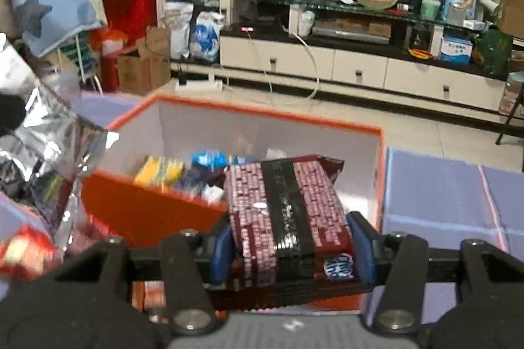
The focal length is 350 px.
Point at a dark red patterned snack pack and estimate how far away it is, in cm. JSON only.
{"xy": [289, 224], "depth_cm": 12.1}
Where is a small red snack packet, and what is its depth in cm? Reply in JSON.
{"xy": [24, 255], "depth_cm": 23.8}
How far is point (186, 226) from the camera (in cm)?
26.6
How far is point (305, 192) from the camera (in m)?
0.133
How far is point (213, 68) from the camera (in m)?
1.703
